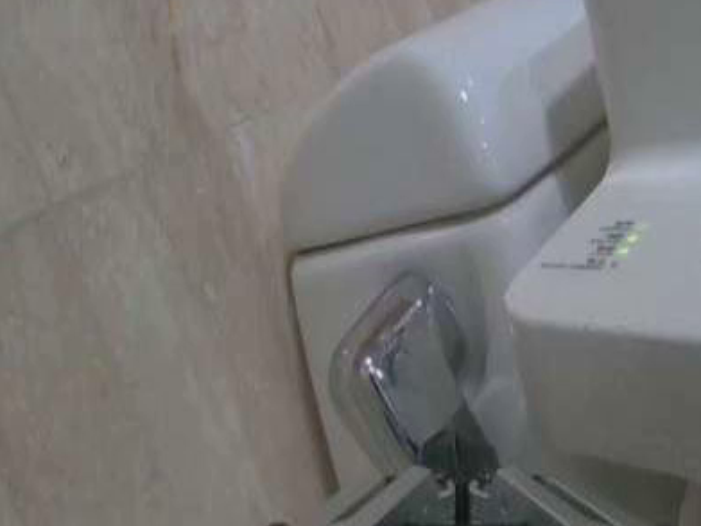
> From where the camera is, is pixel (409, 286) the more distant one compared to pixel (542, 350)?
Yep.
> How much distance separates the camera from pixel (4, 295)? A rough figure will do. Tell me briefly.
330 millimeters, roughly.
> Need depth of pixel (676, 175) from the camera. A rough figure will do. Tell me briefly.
Pixel (676, 175) sits about 212 millimeters away.
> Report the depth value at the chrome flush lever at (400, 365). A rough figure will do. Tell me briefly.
I'd say 251 millimeters.
